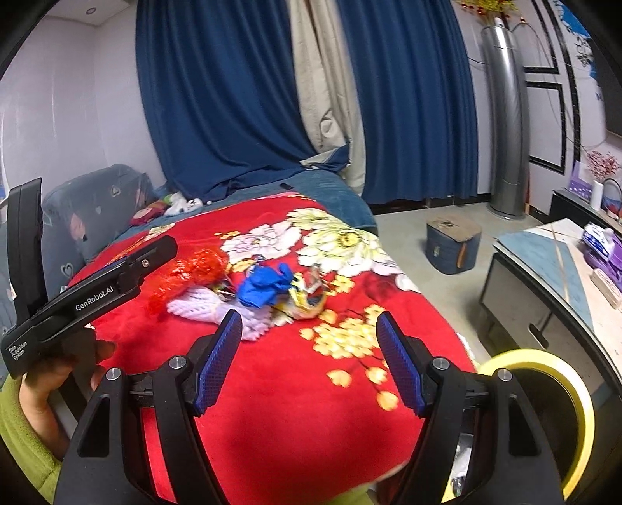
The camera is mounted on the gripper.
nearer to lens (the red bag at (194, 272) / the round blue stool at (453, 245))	the red bag
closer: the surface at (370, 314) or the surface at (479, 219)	the surface at (370, 314)
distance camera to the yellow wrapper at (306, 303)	26 cm
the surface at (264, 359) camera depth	23 cm
